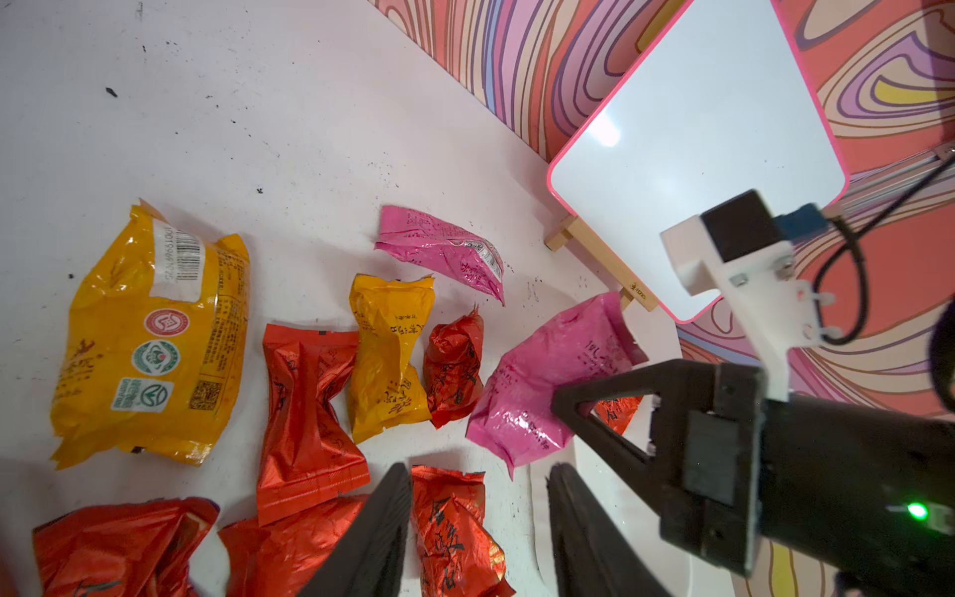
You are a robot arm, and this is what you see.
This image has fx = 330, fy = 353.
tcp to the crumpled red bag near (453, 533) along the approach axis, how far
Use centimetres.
5.9 centimetres forward.
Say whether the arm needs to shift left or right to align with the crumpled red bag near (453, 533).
Easy: left.
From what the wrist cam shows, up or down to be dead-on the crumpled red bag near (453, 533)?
That's a move down.
